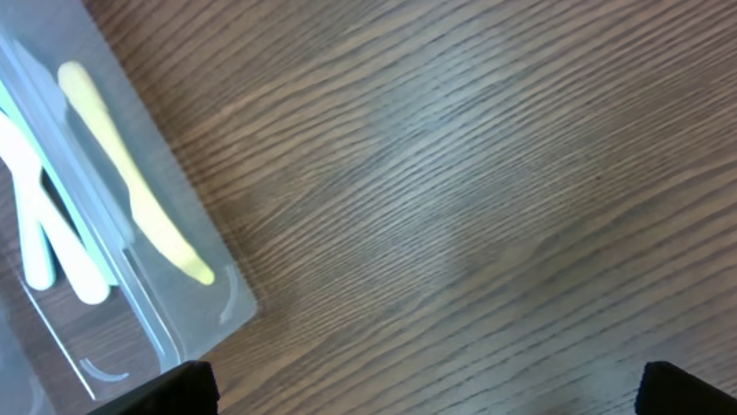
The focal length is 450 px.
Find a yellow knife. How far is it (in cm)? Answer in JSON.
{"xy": [129, 184], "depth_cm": 29.1}
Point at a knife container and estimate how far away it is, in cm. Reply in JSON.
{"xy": [191, 308], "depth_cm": 30.1}
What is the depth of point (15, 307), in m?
0.335
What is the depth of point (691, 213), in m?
0.245
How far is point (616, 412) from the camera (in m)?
0.264
